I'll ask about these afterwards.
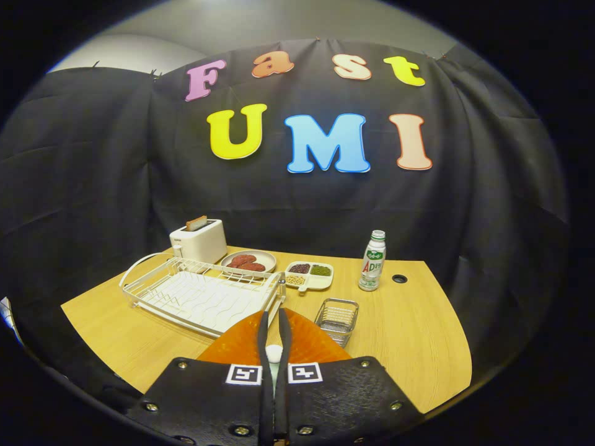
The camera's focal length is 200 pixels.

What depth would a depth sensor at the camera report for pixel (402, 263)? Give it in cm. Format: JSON {"estimate_cm": 72.8}
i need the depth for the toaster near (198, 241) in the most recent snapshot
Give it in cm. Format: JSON {"estimate_cm": 59.9}
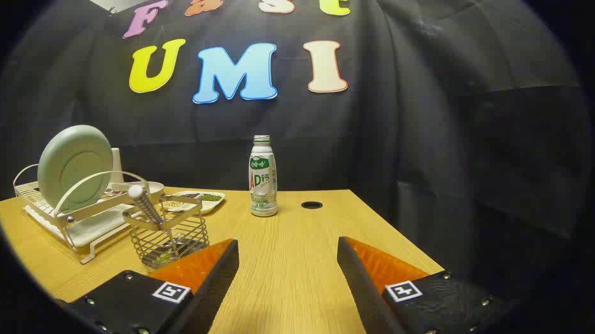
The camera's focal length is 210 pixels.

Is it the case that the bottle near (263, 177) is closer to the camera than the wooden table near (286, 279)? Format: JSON {"estimate": false}
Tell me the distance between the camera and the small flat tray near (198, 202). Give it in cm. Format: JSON {"estimate_cm": 24.0}
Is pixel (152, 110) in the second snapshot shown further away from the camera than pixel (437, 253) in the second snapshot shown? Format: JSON {"estimate": true}
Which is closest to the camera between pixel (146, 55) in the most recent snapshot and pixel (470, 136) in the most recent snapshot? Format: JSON {"estimate": "pixel (470, 136) in the most recent snapshot"}
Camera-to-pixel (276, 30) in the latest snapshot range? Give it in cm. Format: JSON {"estimate_cm": 71.2}
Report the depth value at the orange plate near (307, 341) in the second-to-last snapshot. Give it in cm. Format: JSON {"estimate_cm": 9.1}
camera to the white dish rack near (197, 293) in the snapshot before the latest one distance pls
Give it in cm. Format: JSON {"estimate_cm": 48.5}
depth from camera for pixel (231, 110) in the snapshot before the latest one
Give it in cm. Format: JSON {"estimate_cm": 77.3}
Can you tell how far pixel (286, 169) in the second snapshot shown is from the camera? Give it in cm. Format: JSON {"estimate_cm": 77.7}
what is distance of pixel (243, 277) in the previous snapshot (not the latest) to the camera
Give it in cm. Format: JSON {"estimate_cm": 57.6}
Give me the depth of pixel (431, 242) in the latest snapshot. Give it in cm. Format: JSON {"estimate_cm": 56.5}
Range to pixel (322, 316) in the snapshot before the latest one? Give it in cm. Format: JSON {"estimate_cm": 37.7}
